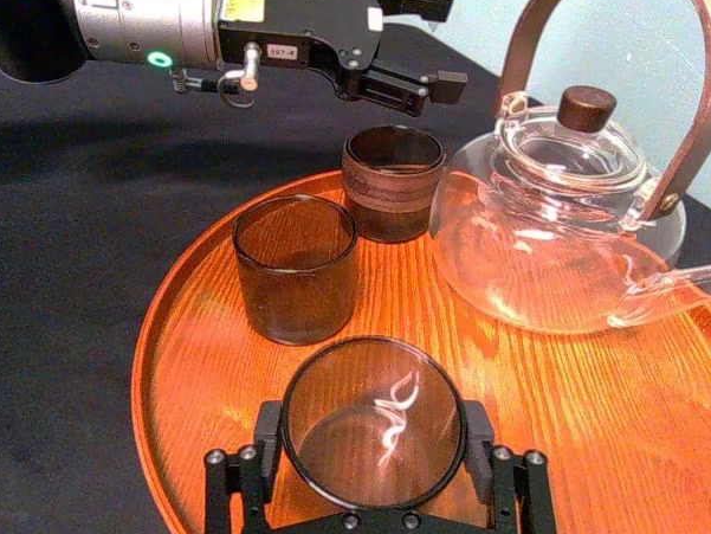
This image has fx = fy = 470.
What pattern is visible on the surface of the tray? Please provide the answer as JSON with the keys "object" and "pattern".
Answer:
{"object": "tray", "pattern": "wood grain"}
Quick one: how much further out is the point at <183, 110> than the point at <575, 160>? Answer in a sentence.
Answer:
The difference in camera distance, the point at <183, 110> minus the point at <575, 160>, is 25.9 cm.
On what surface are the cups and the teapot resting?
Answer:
A round wooden tray
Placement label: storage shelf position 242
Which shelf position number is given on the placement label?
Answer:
Position 242
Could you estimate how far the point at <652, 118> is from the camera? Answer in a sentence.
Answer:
Seen from the camera, the point at <652, 118> lies at a depth of 42.7 cm.
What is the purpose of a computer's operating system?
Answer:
An operating system manages a computer's hardware and provides services for its programs.
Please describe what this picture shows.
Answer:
A robotic gripper holds a dark transparent cup above a round wooden tray bearing two similar cups and a clear glass teapot, while another robotic arm extends in from the upper left.
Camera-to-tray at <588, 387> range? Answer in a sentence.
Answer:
The distance between the camera and the tray at <588, 387> comes out to 25.0 cm.
